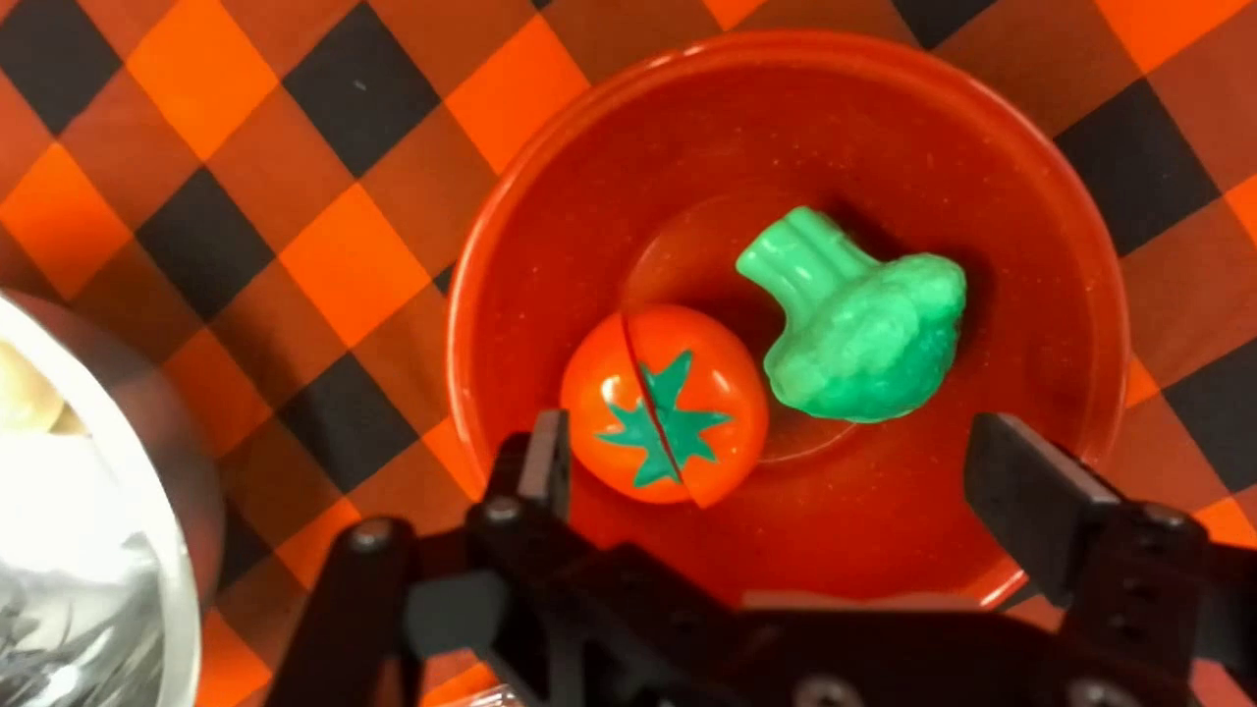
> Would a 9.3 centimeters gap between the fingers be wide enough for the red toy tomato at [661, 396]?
yes
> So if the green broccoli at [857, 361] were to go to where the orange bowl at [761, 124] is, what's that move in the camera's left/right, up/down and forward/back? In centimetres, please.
left by 2.2 centimeters / up by 6.3 centimeters / forward by 1.0 centimeters
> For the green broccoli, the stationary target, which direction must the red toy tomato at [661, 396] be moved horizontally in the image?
right
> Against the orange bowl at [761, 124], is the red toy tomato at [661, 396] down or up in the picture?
down
